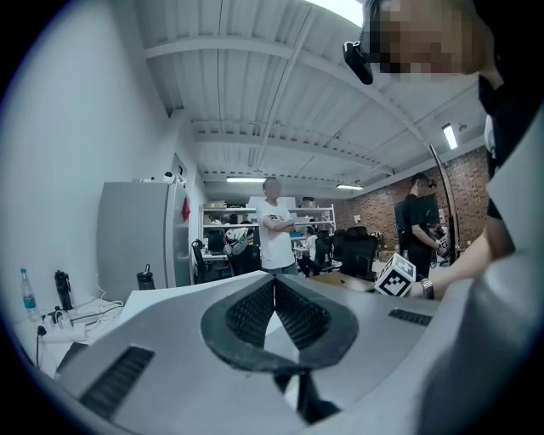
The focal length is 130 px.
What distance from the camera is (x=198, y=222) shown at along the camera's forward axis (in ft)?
9.561

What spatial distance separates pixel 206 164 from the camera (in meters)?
2.917

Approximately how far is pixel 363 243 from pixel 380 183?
12.171ft

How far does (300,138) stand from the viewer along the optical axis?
224.3 cm

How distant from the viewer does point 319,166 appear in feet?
10.838

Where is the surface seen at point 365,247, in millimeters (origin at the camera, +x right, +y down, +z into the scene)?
(1137, 425, 1339)

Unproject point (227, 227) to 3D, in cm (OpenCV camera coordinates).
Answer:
(-118.4, 37.5, 323.8)

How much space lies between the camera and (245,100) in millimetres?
1412

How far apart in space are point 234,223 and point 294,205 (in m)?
2.006

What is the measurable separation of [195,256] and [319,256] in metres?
2.390

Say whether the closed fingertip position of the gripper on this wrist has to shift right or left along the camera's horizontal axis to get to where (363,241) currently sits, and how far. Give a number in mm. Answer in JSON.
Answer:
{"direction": "right", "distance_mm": 1114}

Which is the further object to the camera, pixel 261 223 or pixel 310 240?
pixel 310 240

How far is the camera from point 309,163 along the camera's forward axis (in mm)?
3162

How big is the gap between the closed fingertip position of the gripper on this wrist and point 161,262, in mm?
808

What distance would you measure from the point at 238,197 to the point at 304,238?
2.410 m

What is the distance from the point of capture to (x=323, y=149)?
248.1cm

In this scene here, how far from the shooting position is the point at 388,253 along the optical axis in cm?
296.5

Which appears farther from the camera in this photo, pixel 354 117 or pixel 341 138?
pixel 341 138

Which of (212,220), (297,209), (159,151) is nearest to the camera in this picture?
(159,151)

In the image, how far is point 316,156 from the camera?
112.23 inches

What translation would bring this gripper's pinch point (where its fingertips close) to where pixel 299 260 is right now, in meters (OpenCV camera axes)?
(0.665, 1.135, 2.952)

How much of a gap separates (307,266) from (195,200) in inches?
118.05

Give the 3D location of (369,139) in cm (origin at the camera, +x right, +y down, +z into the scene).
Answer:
(200.4, -152.3, 207.9)

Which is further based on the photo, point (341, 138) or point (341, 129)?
point (341, 138)

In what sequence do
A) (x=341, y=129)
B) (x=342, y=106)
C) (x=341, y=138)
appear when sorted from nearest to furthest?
1. (x=342, y=106)
2. (x=341, y=129)
3. (x=341, y=138)

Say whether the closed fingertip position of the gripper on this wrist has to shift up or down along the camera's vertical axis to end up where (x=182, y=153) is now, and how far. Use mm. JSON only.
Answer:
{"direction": "up", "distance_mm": 867}

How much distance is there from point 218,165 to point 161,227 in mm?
2859
